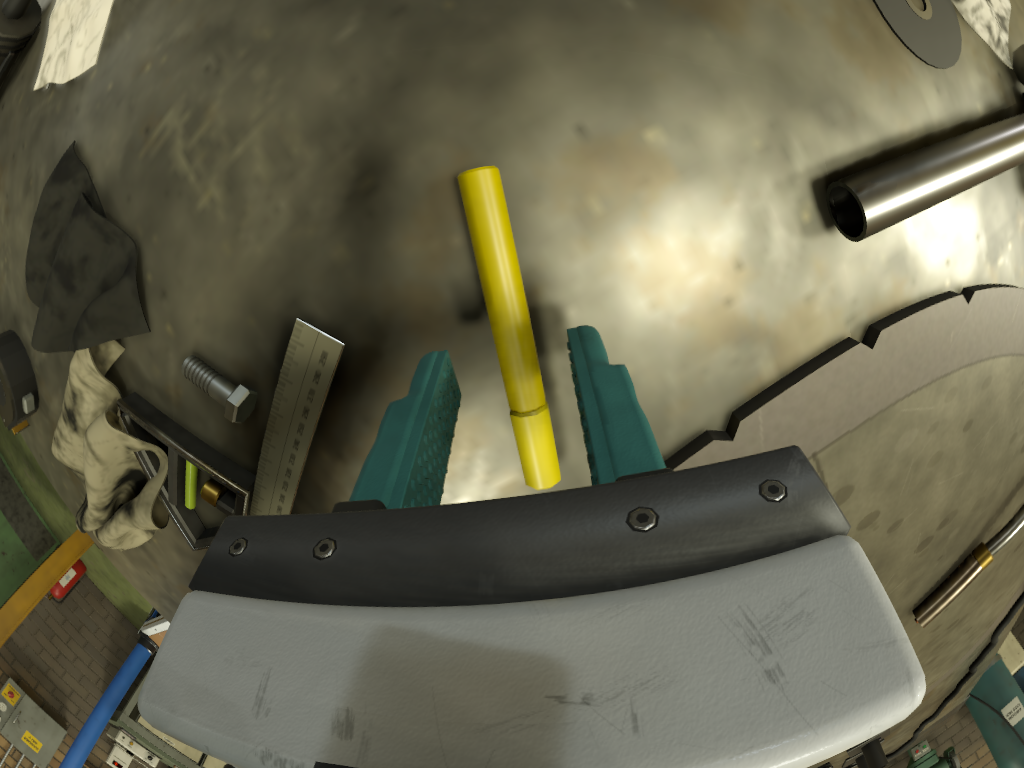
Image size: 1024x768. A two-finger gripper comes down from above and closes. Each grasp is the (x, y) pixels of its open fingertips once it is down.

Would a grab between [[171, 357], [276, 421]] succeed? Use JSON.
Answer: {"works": false, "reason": "blocked"}

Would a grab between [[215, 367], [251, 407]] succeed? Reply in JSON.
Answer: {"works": false, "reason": "too_narrow"}

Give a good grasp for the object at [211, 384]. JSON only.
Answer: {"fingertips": [[217, 407], [225, 354]]}

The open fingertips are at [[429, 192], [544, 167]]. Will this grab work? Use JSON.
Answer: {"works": false, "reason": "off_balance"}

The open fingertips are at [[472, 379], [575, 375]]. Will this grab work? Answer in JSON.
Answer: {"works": true}

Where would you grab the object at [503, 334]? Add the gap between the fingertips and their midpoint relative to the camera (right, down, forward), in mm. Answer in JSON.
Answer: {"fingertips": [[469, 344], [561, 327]], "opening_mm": 38, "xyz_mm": [1, -19, 171]}

